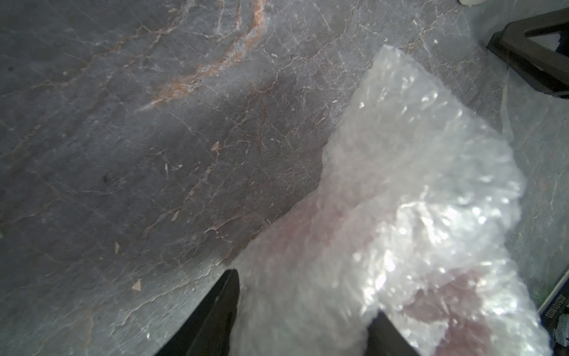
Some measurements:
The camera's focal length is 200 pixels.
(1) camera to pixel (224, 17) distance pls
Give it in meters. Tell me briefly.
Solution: The z-distance from the camera to pixel (224, 17) is 0.13 m.
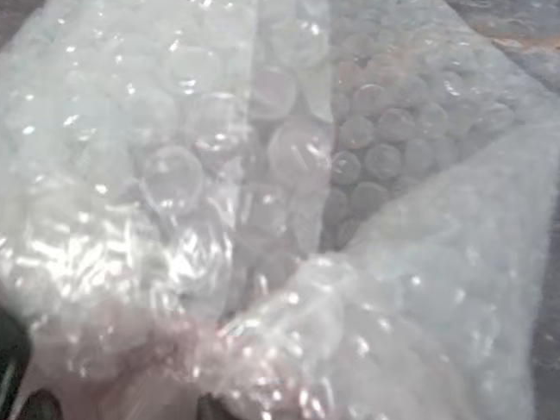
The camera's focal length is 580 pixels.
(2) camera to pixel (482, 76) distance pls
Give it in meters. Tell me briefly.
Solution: The z-distance from the camera to pixel (482, 76) is 0.20 m.
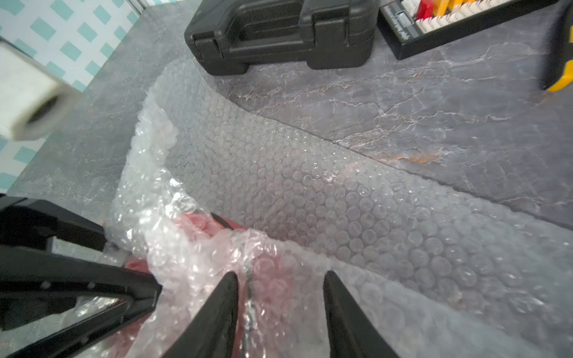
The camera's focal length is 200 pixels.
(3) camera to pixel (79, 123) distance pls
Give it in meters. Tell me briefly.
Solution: The z-distance from the camera to pixel (79, 123) is 0.42 m.
